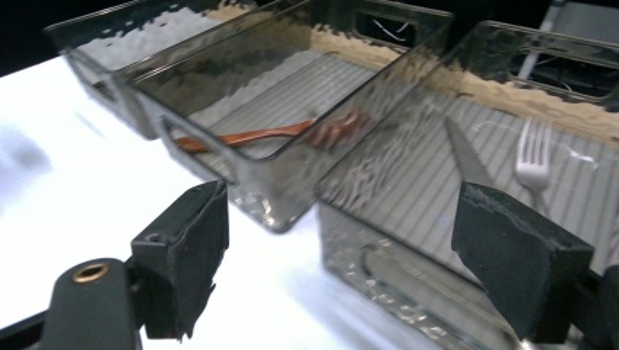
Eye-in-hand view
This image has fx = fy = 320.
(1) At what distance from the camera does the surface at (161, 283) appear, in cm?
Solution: 6.4 cm, roughly.
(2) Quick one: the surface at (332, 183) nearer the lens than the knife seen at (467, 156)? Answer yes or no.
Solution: Yes
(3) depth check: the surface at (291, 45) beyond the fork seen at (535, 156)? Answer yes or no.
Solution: Yes
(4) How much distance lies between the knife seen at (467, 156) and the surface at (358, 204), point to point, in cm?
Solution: The distance is about 11.4 cm.
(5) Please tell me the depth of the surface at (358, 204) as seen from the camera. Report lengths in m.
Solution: It's 0.234 m away.
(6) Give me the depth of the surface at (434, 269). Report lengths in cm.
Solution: Somewhere near 13.1 cm.
